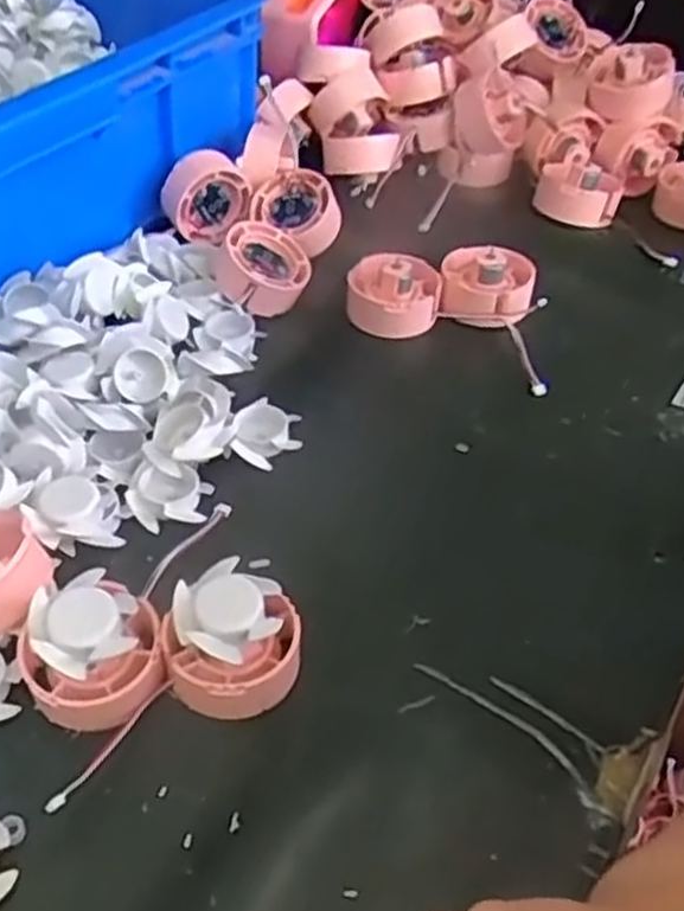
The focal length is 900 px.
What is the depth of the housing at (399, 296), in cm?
53.3
